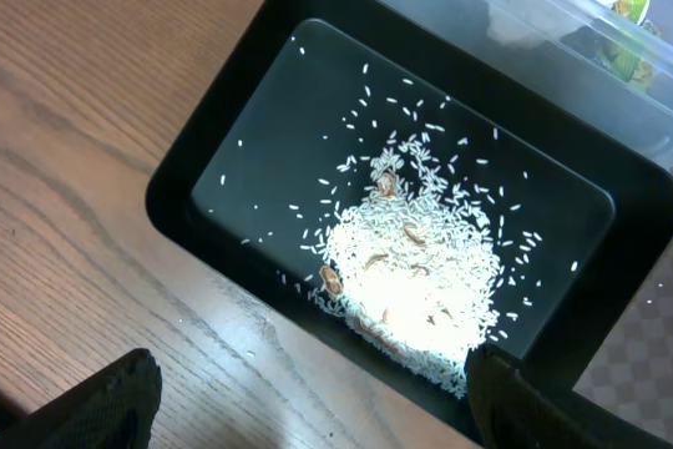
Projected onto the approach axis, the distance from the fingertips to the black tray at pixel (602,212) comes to 17.0 cm.
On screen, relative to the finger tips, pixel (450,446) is lower.
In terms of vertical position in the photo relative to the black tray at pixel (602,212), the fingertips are further down.
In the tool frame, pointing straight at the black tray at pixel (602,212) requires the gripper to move down.
